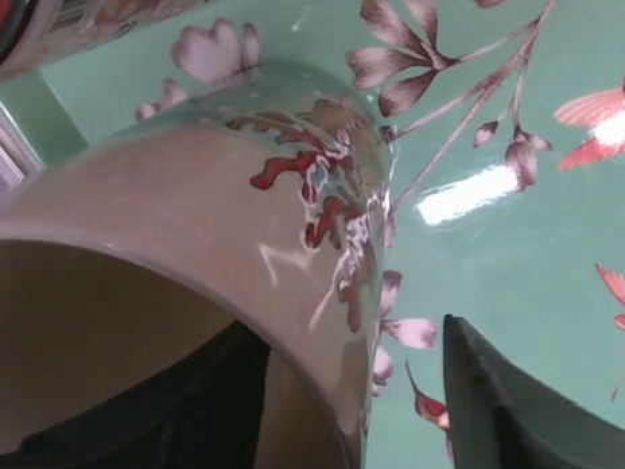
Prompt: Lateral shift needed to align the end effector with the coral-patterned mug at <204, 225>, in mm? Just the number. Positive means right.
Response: -21

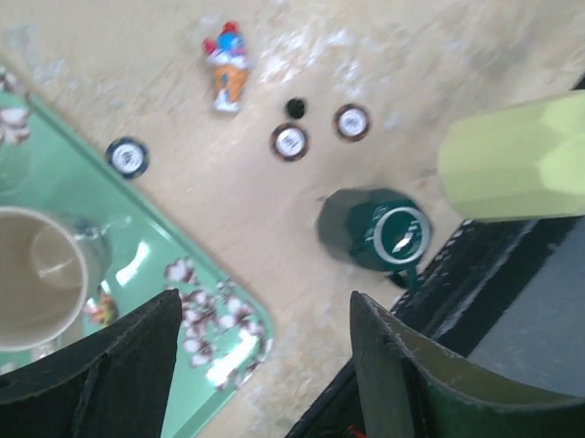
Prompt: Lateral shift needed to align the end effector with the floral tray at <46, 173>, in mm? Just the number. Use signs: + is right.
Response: -215

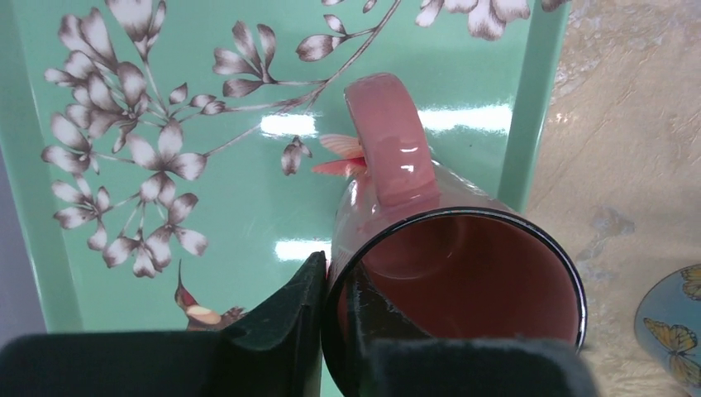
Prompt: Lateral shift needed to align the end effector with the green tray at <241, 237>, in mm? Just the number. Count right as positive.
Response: -67

